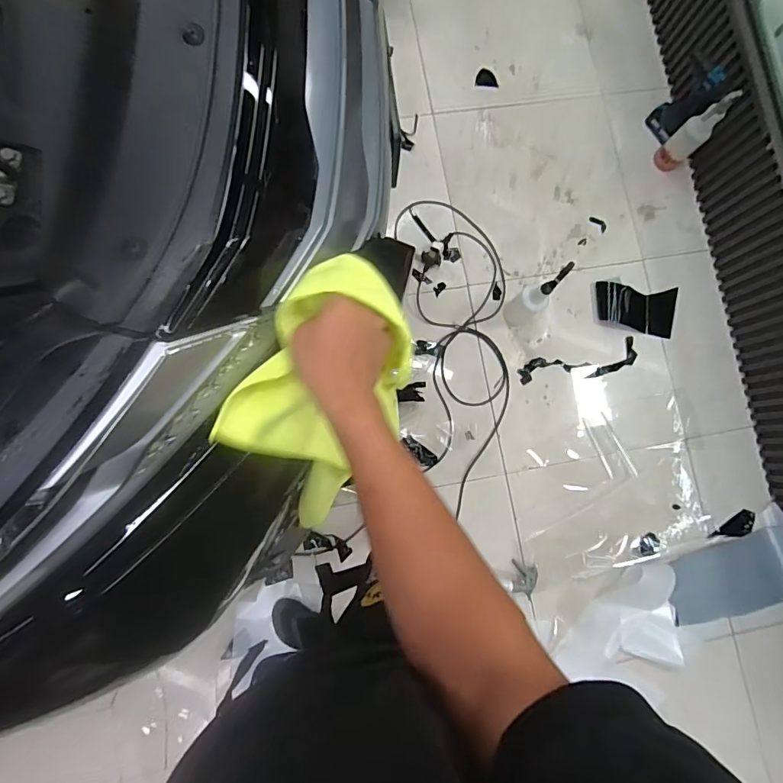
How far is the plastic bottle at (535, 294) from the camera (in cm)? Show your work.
Edges: (505, 322), (574, 263)
True size ≈ 26.2 cm
Size in the image = √((574 − 505)² + (322 − 263)²) = 91 px
Focal length ≈ 470 px
Distance from the camera = focal length × true size ÷ size in the image = 470 × 26.2 ÷ 91 = 135.3 cm
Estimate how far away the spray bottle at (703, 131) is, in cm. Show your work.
Edges: (658, 170), (738, 89)
True size ≈ 35.5 cm
Size in the image = √((738 − 658)² + (170 − 89)²) = 114 px
Distance from the camera = focal length × true size ÷ size in the image = 470 × 35.5 ÷ 114 = 146.4 cm
